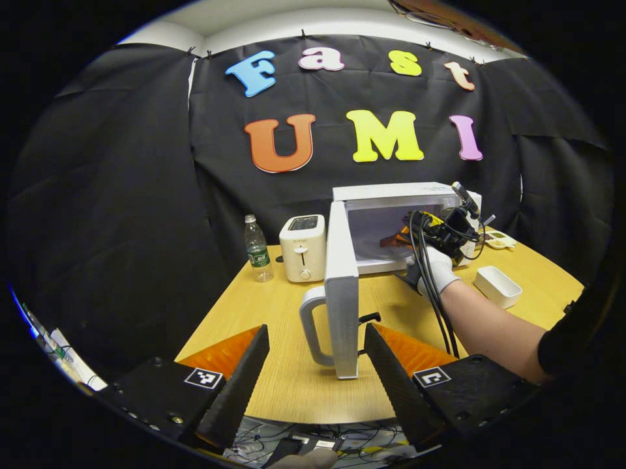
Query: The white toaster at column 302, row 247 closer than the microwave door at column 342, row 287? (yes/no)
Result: no
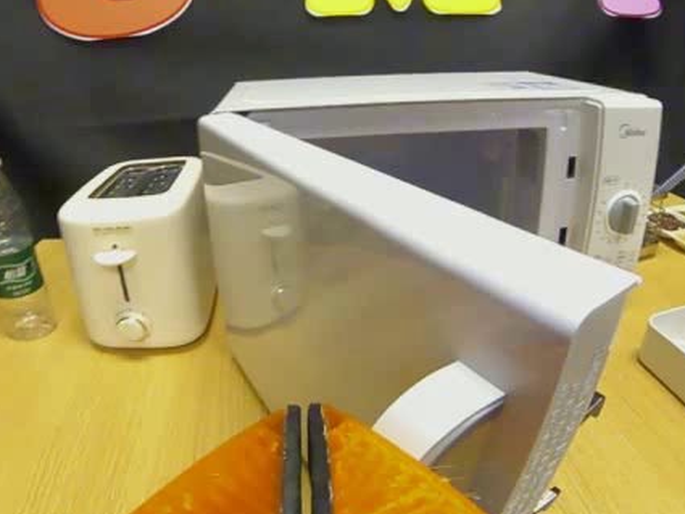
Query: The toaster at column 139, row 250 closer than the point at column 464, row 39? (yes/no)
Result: yes
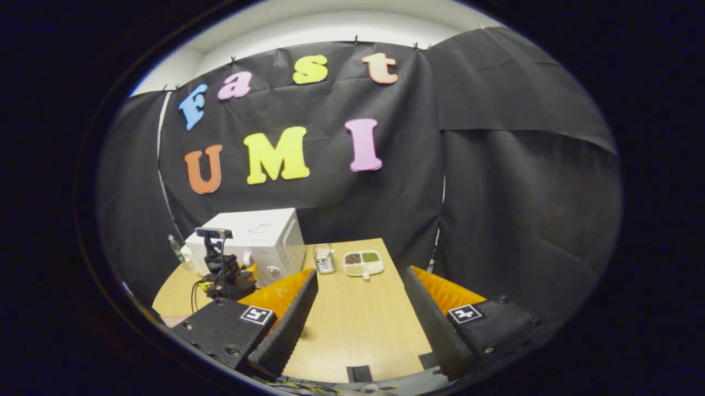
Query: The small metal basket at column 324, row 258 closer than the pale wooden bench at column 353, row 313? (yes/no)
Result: no
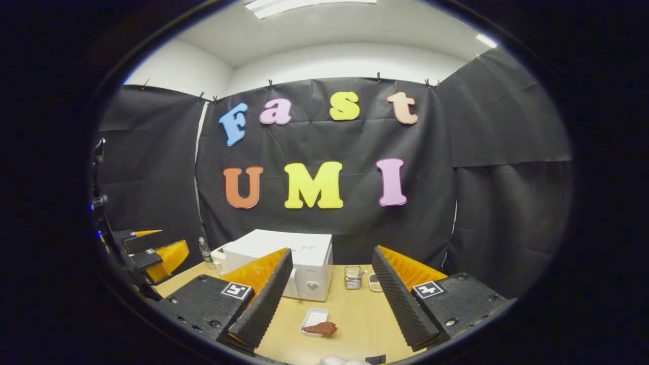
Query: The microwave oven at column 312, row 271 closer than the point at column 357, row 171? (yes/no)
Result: yes
